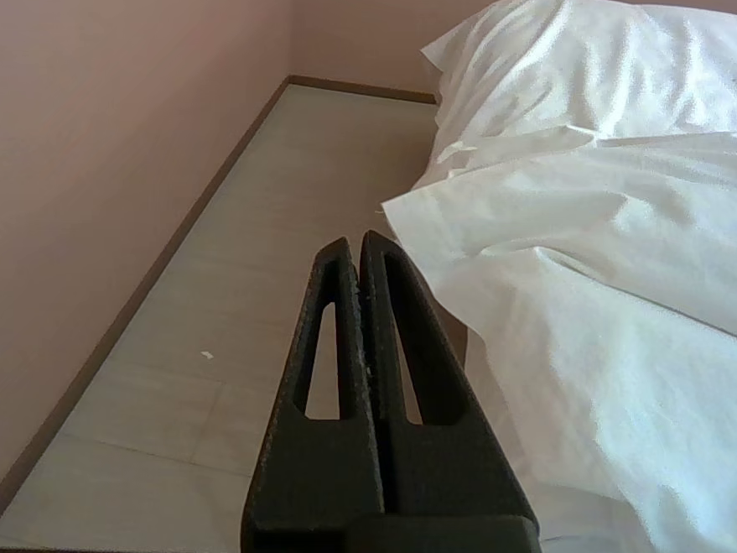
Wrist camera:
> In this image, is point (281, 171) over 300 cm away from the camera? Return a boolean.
False
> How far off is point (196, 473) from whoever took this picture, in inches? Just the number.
38
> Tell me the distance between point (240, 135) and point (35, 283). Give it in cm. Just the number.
110
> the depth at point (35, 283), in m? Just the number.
0.85
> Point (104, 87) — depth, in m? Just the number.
0.96
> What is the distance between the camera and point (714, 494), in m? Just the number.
0.37
